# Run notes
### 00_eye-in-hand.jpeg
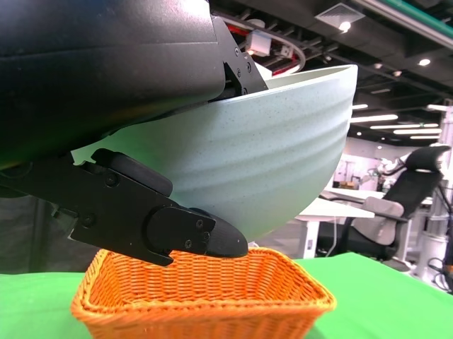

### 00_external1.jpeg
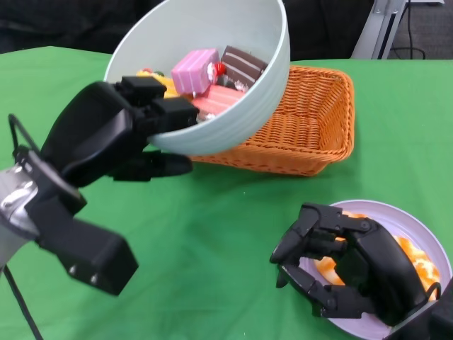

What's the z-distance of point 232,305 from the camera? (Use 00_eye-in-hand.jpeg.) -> 11.1 inches.
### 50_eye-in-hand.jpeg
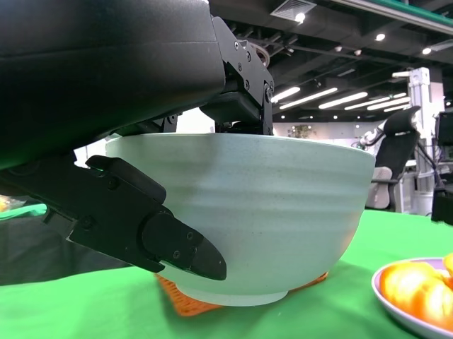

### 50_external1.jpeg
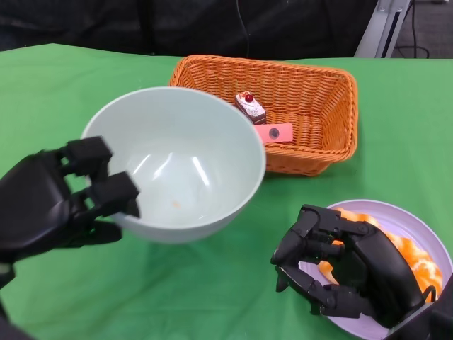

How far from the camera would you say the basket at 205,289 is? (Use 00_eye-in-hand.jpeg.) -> 17.3 inches.
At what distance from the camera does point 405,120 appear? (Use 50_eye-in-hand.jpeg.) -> 75.5 inches.
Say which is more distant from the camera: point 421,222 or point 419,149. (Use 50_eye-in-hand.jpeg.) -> Point 419,149.
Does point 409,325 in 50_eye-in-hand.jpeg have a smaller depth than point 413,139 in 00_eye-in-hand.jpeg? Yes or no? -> Yes.
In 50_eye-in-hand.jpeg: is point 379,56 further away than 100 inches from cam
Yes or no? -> Yes.
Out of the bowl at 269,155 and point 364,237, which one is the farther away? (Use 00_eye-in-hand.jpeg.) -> Point 364,237.
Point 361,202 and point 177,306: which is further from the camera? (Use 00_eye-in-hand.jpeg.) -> Point 361,202.
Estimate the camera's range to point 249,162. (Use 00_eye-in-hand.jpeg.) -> 4.3 inches.
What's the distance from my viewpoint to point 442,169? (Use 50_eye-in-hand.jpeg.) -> 99.3 inches.
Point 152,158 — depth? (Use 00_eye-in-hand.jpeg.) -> 4.0 inches.
